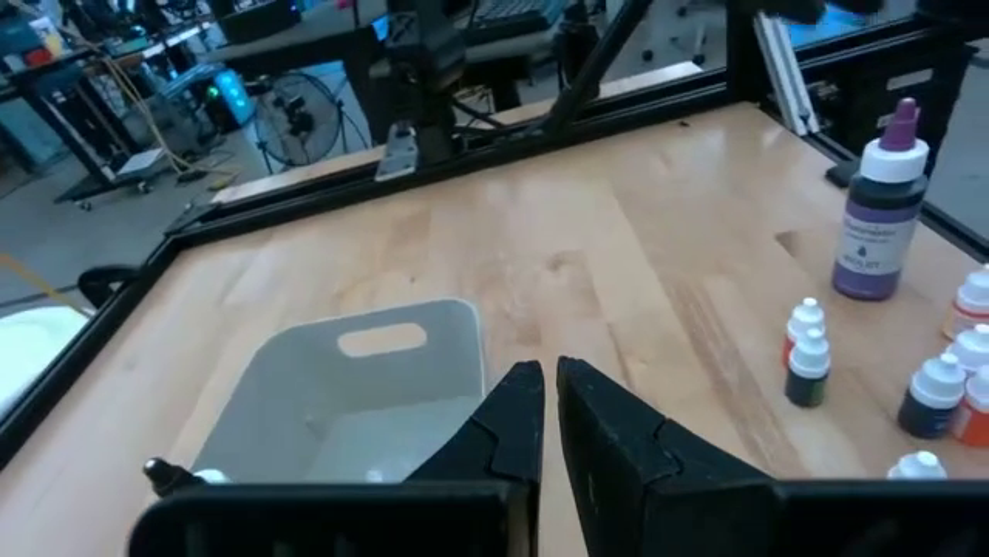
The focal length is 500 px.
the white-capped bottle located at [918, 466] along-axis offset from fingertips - 6 cm
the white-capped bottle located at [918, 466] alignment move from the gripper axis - 15 cm right, 7 cm down
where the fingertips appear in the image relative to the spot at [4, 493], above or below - above
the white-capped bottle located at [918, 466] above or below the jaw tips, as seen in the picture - below
